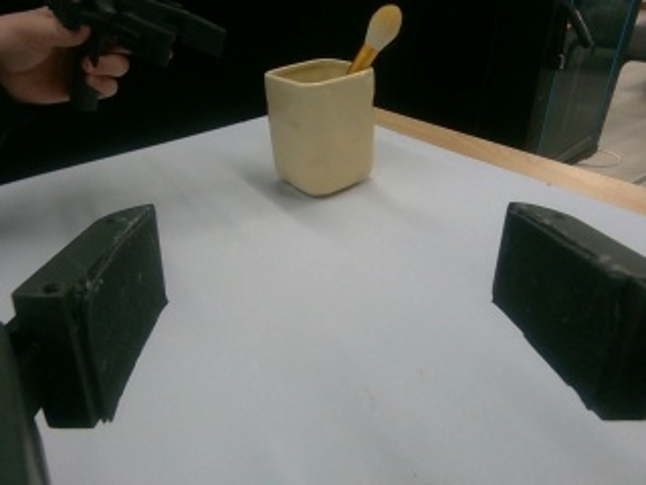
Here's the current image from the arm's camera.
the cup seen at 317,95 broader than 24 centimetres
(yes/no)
No.
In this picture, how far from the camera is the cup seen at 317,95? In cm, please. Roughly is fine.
Depth: 37 centimetres.
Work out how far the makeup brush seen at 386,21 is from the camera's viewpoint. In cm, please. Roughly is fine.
That's 37 centimetres.
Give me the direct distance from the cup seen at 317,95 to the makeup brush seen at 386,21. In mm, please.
It comes to 85 millimetres.
